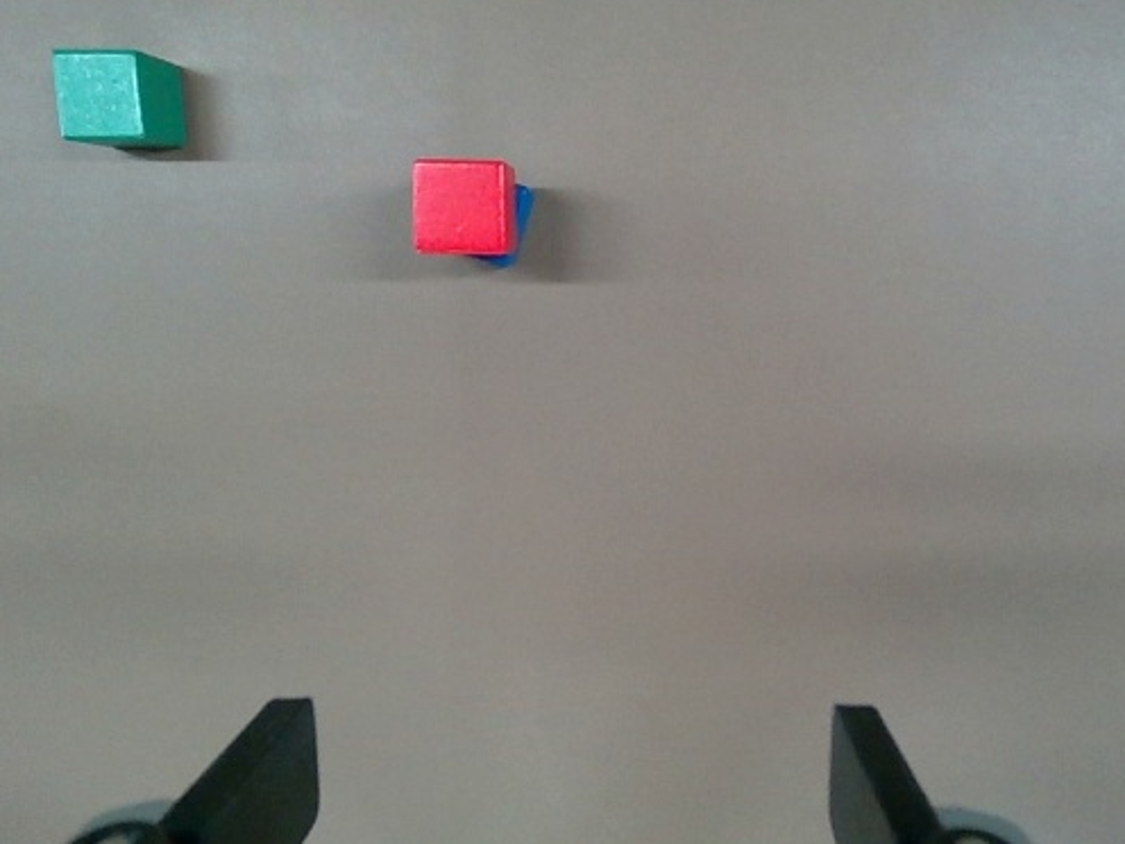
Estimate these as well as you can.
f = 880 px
1. Sweeping the green block at <119, 96> away from the red block at <461, 193> means moving it which way in the image, left or right? Format: JSON
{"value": "left"}
2. In image pixels, stepping by dx = x of the green block at <119, 96> minus x of the red block at <461, 193> moves you which way, right or left? Format: JSON
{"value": "left"}
